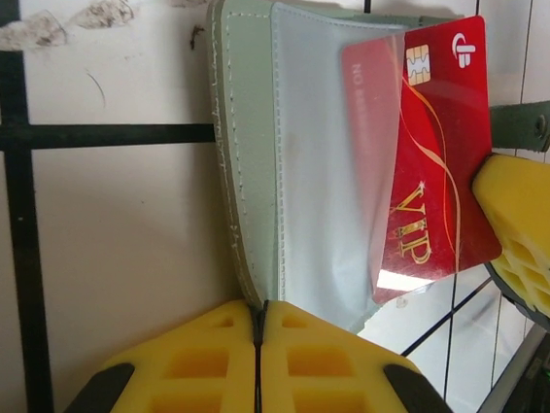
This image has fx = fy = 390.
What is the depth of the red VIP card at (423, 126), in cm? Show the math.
Physical size ~ 8.1 cm
Endpoints: (411, 31), (442, 276)
Size in the image = sqrt((442 - 411)**2 + (276 - 31)**2) = 247 px
Distance from the camera = focal length * physical size / size in the image = 390 * 8.1 / 247 = 12.8 cm
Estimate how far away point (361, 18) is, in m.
0.115
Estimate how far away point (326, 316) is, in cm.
11.1
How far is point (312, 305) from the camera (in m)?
0.105
